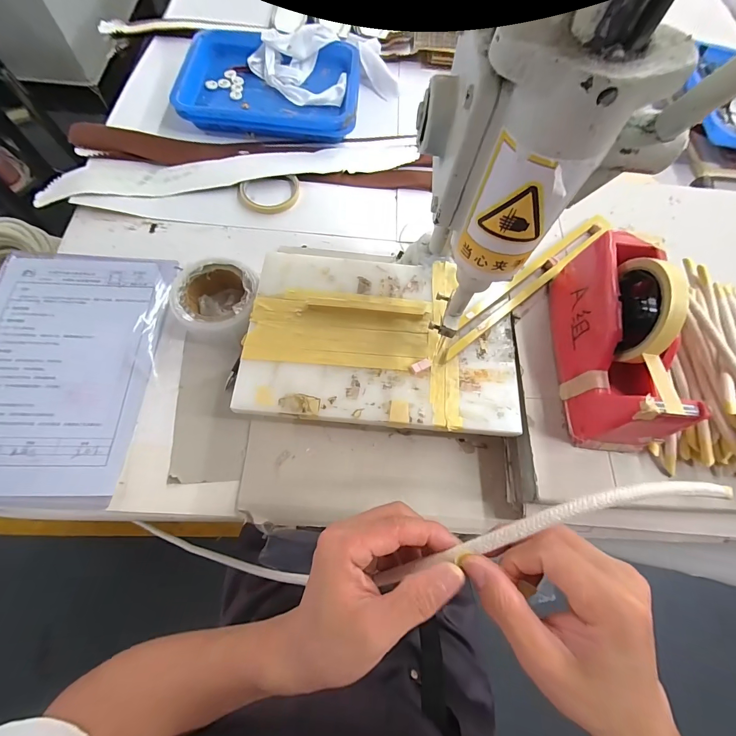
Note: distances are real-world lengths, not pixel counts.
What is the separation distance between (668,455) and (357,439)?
1.038 feet

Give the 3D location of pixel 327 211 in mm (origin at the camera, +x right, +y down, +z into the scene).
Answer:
(-61, -237, 536)

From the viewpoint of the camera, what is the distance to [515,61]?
0.496 feet

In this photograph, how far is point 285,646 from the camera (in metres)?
0.224

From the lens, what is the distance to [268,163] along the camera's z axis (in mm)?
545

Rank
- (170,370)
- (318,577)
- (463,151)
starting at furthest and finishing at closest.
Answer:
(170,370) > (318,577) > (463,151)

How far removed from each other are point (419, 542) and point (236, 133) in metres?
0.643

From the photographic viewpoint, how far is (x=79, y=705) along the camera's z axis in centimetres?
26.5

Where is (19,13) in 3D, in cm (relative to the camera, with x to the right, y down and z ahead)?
(-113.0, -115.1, 114.8)

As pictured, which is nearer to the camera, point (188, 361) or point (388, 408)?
point (388, 408)

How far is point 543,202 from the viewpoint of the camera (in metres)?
0.198

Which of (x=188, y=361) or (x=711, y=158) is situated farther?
(x=711, y=158)

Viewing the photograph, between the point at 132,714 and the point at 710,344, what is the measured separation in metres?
0.591

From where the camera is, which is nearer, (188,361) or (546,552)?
(546,552)

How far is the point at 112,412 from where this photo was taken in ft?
1.316

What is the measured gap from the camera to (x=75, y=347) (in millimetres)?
426

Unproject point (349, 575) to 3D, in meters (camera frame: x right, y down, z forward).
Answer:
(-0.011, 0.128, 0.218)

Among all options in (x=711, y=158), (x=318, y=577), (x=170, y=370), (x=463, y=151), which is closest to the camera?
(x=463, y=151)

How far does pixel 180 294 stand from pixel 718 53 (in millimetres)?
995

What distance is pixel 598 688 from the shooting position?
187mm

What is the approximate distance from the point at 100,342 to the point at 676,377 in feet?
2.114

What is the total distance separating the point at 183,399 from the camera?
0.414 meters

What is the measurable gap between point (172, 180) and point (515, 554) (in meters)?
0.627
